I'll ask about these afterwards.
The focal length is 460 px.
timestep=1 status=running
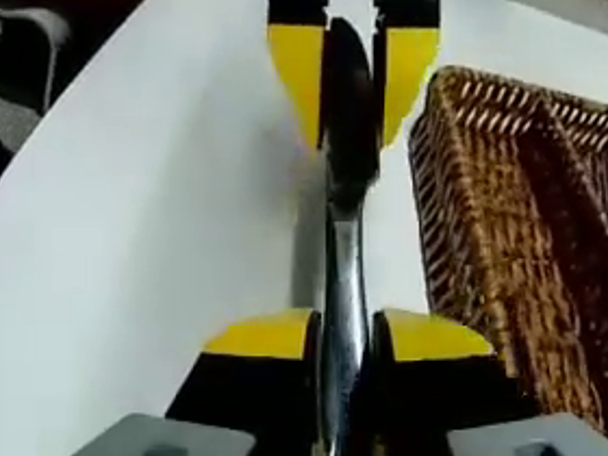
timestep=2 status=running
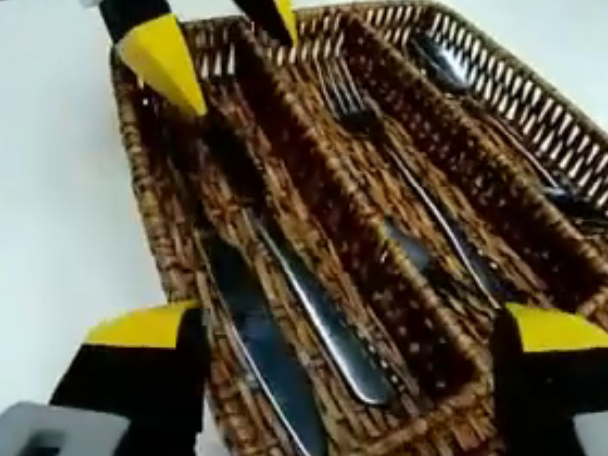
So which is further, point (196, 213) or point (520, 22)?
Point (520, 22)
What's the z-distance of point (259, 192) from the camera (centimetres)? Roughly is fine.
Around 24 cm
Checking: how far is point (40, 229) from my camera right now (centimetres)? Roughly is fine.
Around 22 cm
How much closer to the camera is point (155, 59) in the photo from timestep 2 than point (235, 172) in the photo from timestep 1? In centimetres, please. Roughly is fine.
8 cm
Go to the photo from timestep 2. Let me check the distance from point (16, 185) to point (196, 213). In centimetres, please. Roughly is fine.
Around 11 cm
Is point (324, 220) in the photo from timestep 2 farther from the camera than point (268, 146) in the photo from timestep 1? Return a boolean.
False
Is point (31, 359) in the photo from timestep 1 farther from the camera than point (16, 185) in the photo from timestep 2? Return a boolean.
False
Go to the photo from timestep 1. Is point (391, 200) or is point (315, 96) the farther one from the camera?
Point (391, 200)
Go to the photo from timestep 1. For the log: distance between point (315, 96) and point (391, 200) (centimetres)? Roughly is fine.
Around 11 cm
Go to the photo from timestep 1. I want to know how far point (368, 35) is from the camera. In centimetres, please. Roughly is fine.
Around 38 cm
